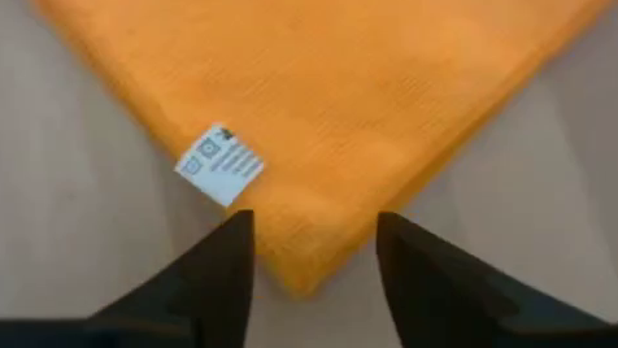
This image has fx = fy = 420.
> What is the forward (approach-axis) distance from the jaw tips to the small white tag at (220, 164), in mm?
32
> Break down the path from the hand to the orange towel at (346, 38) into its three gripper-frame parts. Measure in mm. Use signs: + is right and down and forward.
11, -43, 57
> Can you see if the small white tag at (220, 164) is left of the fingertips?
Yes
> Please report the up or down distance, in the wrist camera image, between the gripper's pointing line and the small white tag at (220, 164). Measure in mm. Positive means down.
-5
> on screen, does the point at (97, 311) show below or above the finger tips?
Below
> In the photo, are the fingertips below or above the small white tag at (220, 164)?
Below
